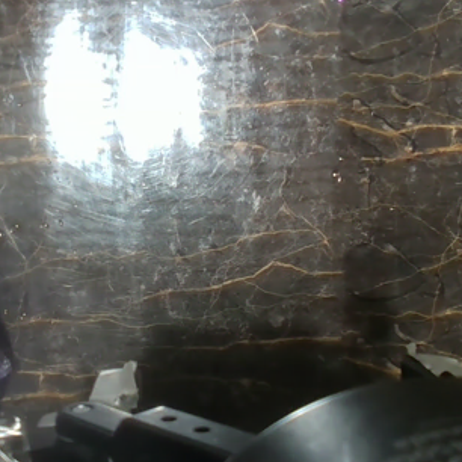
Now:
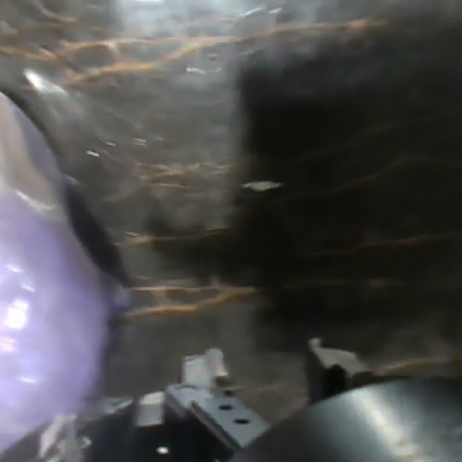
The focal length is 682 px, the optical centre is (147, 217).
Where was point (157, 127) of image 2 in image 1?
[60, 215]
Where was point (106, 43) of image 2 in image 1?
[27, 136]
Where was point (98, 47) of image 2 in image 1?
[20, 139]
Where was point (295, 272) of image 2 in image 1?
[173, 367]
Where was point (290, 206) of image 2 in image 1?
[173, 300]
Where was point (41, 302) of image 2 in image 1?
out of view
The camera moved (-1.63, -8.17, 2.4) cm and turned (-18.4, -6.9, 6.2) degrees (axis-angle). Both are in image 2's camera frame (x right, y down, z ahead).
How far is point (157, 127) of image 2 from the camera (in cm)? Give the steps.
In image 1: (60, 215)
Lens distortion: small
Without the rotation = (60, 215) rotated by (18.4, 6.9, -6.2) degrees = (129, -5)
Disparity in y = -5 − 127 = -132 px
Pixels from centre = -5 − 217 = -222 px
Depth = (focal length × move down − pixels from centre × move ahead) ÷ disparity = (682 × (-8.17) − (-222) × 2.4) ÷ (-132) = (-5571.94 − (-532.8)) ÷ (-132) = -5039.14 ÷ (-132) = 38.2 cm
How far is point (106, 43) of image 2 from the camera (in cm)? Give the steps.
In image 1: (27, 136)
Lens distortion: small
Without the rotation = (27, 136) rotated by (18.4, 6.9, -6.2) degrees = (83, -89)
Disparity in y = -89 − 43 = -132 px
Pixels from centre = -89 − 217 = -306 px
Depth = (focal length × move down − pixels from centre × move ahead) ÷ disparity = (682 × (-8.17) − (-306) × 2.4) ÷ (-132) = (-5571.94 − (-734.4)) ÷ (-132) = -4837.54 ÷ (-132) = 36.6 cm
